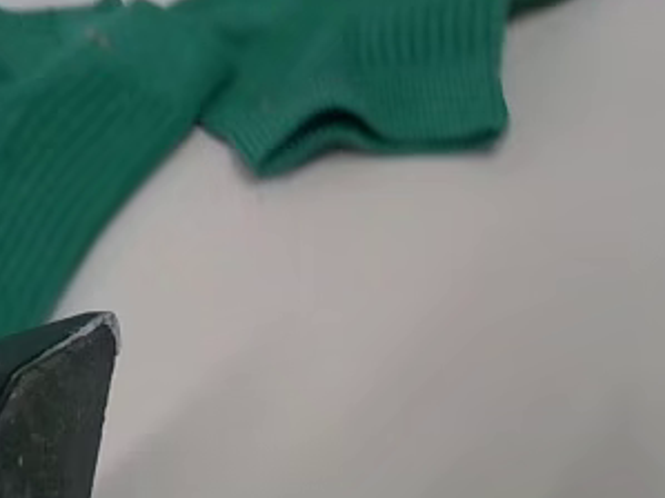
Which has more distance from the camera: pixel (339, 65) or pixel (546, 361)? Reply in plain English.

For pixel (546, 361) versus pixel (339, 65), the deeper object is pixel (339, 65).

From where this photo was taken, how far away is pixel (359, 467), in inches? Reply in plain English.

The range from the camera to pixel (359, 467) is 5.8 inches.

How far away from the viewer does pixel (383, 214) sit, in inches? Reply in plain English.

From the viewpoint of this photo, pixel (383, 214) is 7.6 inches away.

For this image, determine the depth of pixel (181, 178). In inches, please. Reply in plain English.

The distance between the lens and pixel (181, 178) is 7.8 inches.

